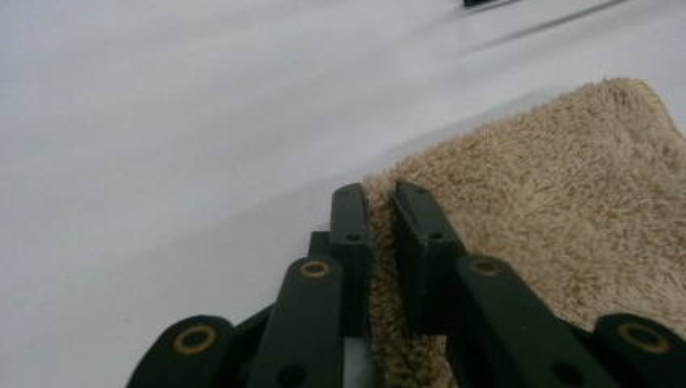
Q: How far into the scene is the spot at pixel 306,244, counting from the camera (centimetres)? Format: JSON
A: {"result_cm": 11.3}
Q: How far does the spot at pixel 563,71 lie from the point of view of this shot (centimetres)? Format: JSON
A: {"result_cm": 15.8}
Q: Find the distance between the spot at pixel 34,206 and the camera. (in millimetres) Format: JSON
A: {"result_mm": 109}
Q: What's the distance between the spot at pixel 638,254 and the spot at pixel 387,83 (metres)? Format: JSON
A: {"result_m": 0.101}
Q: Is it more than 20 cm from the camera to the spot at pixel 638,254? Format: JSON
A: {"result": false}
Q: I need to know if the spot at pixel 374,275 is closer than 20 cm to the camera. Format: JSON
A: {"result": true}
